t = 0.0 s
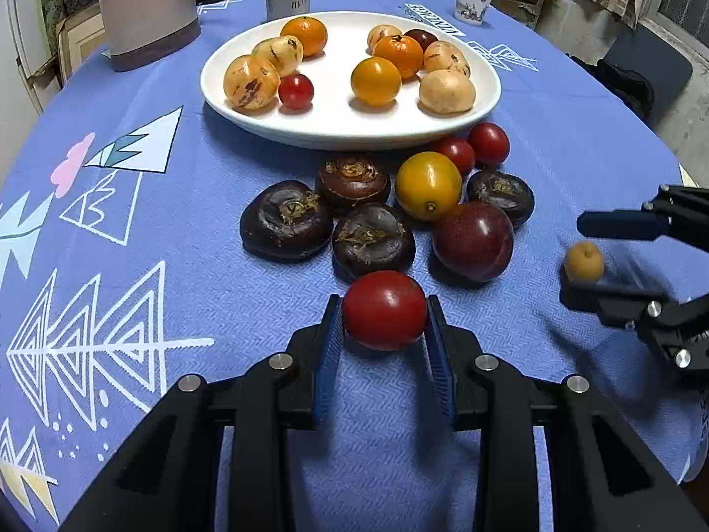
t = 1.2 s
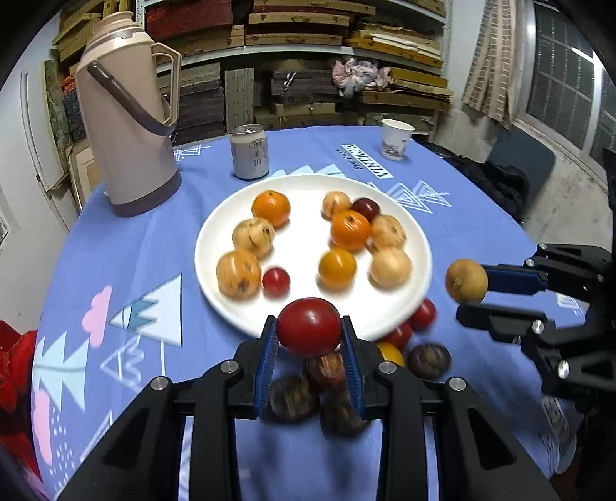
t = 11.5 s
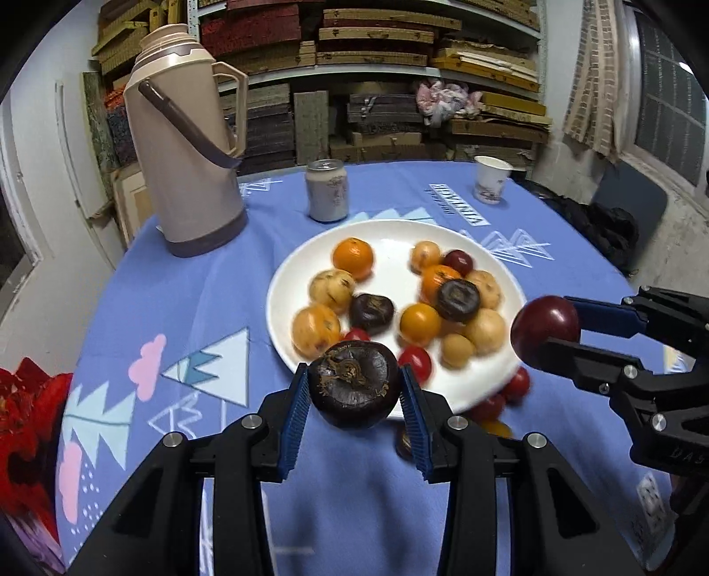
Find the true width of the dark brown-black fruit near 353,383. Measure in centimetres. 3.8
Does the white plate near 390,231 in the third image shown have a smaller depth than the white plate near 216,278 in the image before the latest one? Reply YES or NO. NO
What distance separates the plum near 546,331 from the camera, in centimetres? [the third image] 10.7
